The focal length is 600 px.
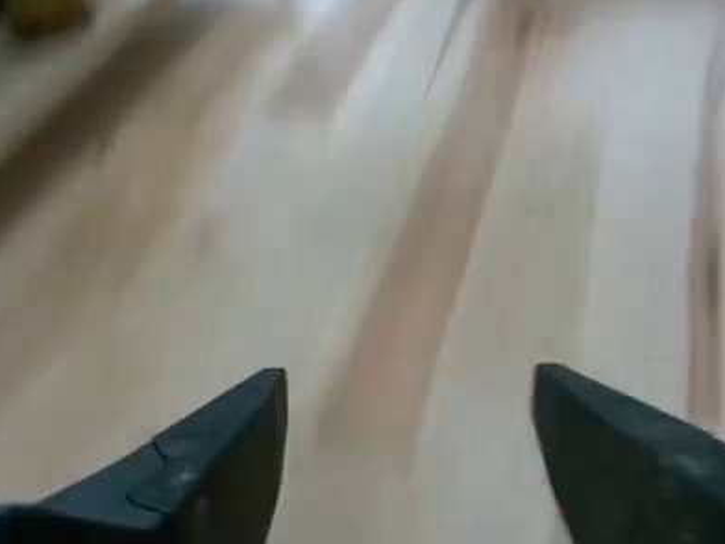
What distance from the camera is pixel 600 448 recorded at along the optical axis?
0.082m

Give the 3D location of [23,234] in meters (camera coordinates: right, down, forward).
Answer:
(-0.158, -0.018, 0.276)

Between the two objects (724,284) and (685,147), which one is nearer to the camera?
(724,284)

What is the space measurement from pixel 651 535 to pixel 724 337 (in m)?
0.152

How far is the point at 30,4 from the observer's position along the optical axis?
0.943 ft

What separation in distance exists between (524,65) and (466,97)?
3.9cm

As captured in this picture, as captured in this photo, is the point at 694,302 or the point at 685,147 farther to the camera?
the point at 685,147

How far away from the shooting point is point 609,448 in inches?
3.13

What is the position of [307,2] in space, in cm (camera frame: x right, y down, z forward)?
(-3.6, -17.4, 39.0)

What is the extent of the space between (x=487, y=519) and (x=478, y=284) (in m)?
0.086

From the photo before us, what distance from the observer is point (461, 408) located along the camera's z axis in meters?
0.192

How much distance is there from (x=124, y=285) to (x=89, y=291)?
15 millimetres

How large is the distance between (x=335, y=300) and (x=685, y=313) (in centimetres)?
12.2

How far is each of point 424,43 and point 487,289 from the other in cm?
17.9

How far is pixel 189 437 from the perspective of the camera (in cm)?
7.5

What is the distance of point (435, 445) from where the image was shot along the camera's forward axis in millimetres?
185

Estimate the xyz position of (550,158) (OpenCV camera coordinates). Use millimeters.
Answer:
(82, -50, 264)

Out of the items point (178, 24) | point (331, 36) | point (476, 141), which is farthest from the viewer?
point (178, 24)

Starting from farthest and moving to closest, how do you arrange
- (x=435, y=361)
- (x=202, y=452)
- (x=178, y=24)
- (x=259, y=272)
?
(x=178, y=24)
(x=259, y=272)
(x=435, y=361)
(x=202, y=452)

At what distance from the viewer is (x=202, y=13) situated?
1.312 feet

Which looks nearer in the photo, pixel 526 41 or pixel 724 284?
pixel 724 284

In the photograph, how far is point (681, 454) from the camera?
0.227 ft

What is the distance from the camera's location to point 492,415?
18.9cm
